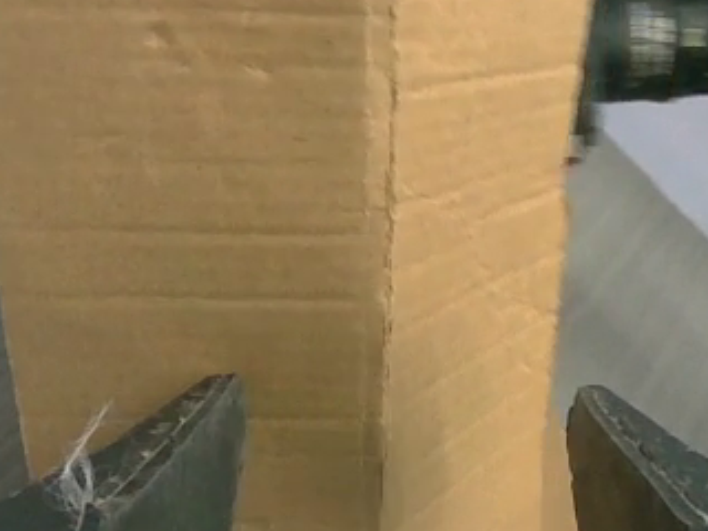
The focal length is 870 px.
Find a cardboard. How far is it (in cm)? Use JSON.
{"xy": [273, 65], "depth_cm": 13.0}
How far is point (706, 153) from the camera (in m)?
0.78
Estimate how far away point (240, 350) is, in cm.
14.6
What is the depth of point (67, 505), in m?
0.09
